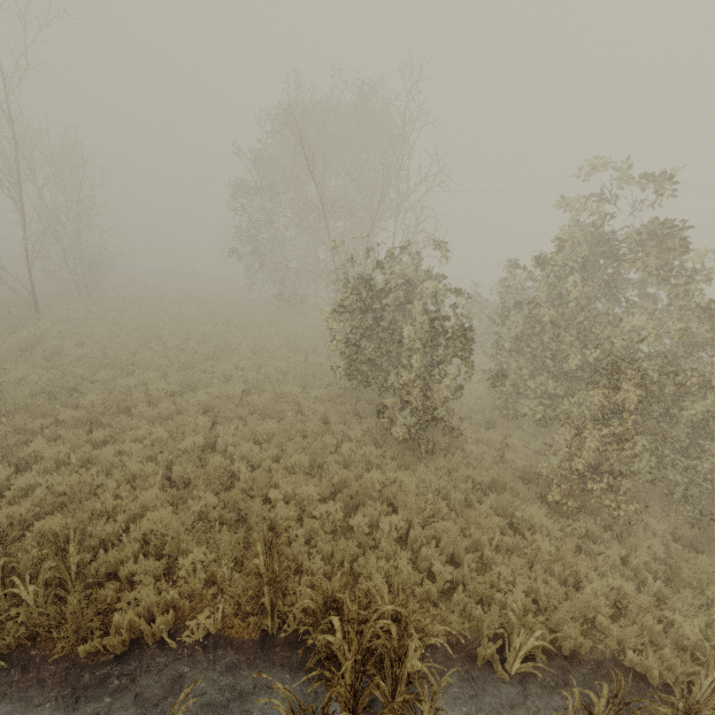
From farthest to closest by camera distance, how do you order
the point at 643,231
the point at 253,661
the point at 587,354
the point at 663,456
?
1. the point at 643,231
2. the point at 663,456
3. the point at 587,354
4. the point at 253,661

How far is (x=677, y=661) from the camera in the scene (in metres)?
4.89

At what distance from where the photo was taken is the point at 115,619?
4.80 m

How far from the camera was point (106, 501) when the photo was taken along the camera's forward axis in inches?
268

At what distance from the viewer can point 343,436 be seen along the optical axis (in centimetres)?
1029

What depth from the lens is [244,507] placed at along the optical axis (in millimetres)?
6941

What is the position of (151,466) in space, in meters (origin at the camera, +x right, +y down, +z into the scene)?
(-4.45, 2.34, 7.85)

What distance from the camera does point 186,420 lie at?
9.97 metres

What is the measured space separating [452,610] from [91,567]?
18.4 ft

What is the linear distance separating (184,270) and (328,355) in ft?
111

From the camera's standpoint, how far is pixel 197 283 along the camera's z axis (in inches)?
1319

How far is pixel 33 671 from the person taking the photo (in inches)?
176

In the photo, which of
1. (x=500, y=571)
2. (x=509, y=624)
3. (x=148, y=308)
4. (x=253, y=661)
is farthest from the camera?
(x=148, y=308)

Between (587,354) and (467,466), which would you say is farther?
(467,466)

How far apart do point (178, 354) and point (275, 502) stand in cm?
996

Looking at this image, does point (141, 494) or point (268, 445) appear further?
point (268, 445)

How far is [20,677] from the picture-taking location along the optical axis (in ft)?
14.5

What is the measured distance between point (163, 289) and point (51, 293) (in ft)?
23.3

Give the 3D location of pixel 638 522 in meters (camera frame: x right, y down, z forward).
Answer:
(5.19, 3.06, 6.82)

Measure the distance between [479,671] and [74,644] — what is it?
5406 mm

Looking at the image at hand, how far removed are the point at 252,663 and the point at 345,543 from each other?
208 cm

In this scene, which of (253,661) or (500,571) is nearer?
(253,661)

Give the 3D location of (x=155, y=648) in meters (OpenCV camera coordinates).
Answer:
(-2.70, 3.89, 4.84)
